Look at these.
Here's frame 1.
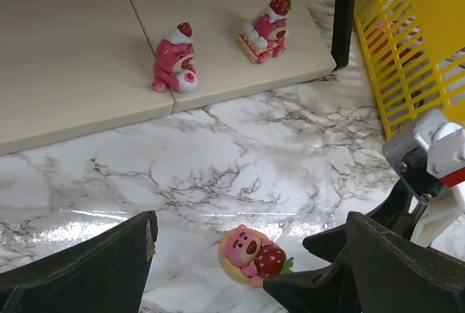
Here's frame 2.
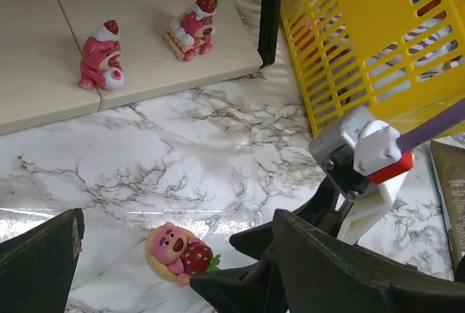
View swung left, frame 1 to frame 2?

no

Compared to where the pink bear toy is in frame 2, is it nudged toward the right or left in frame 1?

right

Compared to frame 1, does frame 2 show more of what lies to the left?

no

